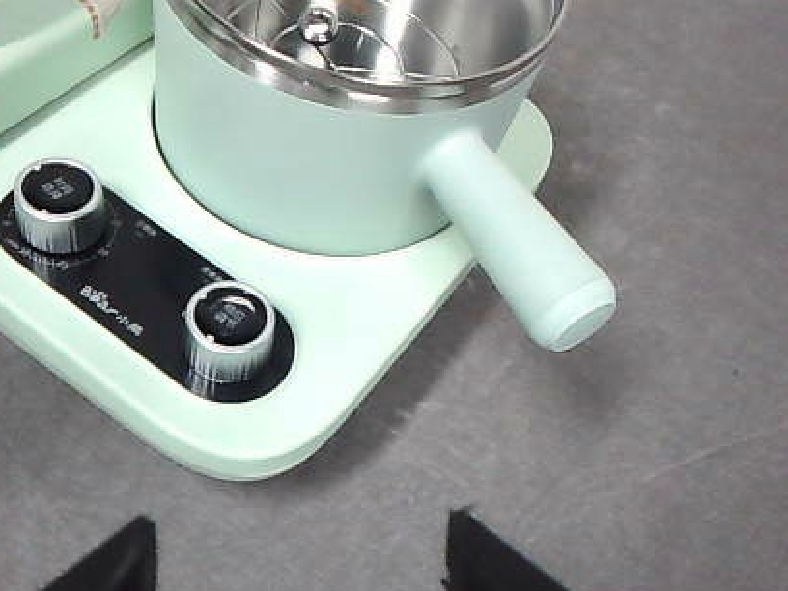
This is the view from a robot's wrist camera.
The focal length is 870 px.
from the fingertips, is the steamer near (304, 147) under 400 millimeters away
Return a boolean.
true

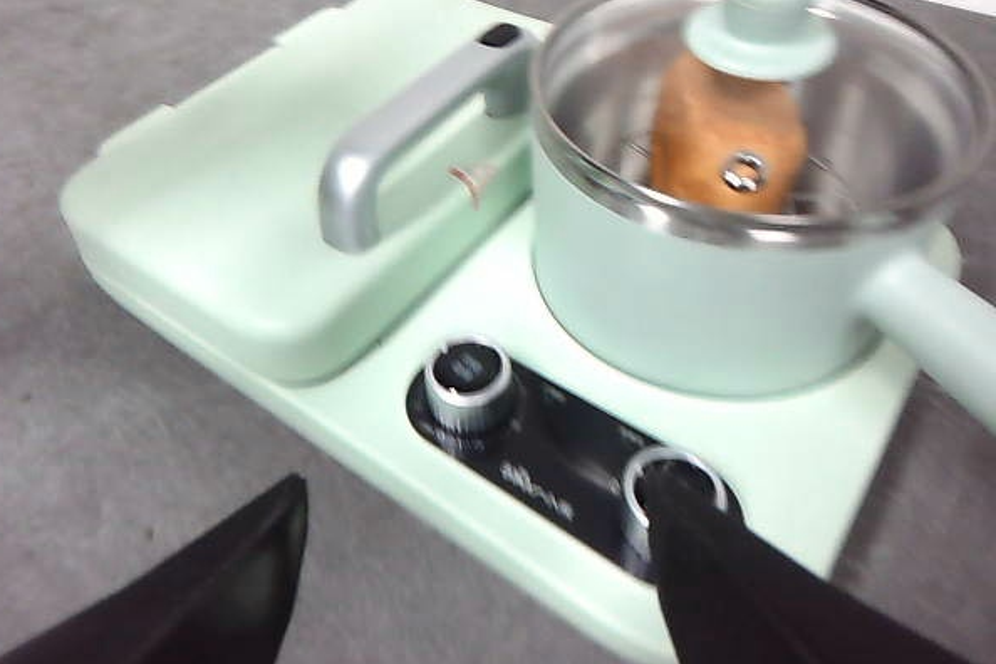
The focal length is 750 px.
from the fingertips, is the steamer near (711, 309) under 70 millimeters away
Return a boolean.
false

